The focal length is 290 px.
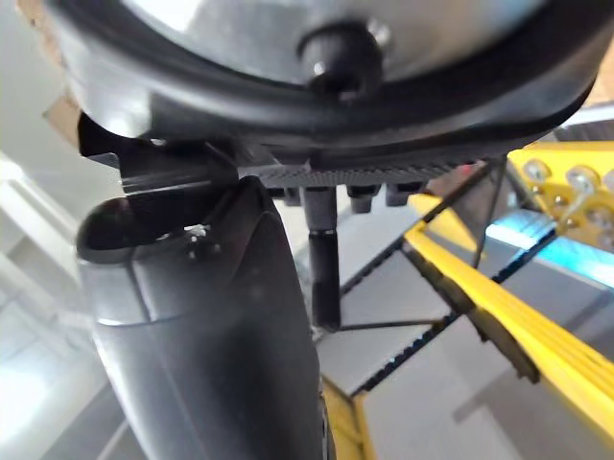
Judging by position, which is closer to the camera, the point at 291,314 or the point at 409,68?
the point at 409,68

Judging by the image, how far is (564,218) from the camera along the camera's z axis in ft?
2.92

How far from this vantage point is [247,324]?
6.3 centimetres

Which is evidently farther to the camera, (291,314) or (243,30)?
(291,314)

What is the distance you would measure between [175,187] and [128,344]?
3.4cm

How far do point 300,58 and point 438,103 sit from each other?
1.06 inches

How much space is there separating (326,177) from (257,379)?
5.4cm

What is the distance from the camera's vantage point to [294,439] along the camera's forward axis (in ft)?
0.24

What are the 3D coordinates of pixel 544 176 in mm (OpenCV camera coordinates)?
(681, -173, 852)

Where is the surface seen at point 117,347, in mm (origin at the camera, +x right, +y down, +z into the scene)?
(-41, 24, 61)

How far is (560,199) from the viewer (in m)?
0.86

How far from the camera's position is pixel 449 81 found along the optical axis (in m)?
0.05

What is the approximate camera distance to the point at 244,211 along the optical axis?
65mm

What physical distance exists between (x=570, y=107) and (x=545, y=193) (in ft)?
3.50

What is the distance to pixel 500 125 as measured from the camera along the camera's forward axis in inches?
2.38

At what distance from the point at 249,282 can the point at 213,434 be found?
0.114 ft

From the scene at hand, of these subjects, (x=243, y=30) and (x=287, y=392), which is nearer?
(x=243, y=30)

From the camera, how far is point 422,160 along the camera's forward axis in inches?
2.71

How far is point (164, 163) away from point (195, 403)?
0.05 m

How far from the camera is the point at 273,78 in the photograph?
2.04 inches

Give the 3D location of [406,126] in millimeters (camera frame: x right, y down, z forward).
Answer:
(18, -21, 56)
